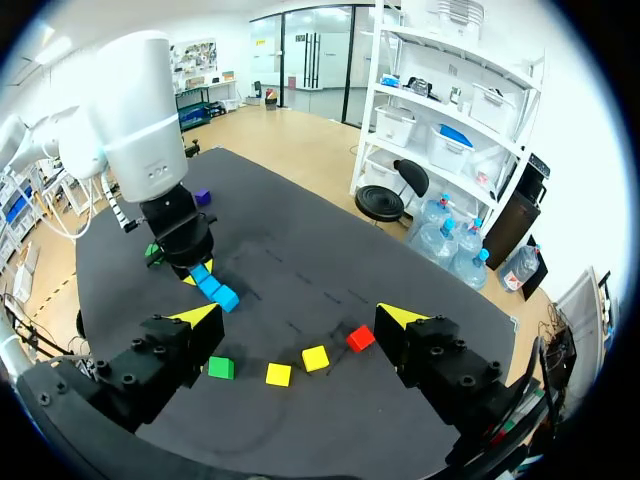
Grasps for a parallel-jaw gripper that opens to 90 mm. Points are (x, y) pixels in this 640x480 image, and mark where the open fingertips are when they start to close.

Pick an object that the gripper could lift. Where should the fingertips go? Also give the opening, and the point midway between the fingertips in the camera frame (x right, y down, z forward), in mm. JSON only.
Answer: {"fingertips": [[261, 373], [297, 377]], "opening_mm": 52, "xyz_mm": [-39, 207, 253]}

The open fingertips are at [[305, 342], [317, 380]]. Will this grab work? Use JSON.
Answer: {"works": true}

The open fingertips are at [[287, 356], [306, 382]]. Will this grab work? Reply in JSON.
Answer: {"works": false, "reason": "slips"}

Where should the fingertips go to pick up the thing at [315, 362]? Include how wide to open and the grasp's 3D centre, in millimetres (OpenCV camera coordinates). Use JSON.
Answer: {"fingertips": [[296, 365], [330, 355]], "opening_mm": 54, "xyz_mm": [12, 190, 273]}

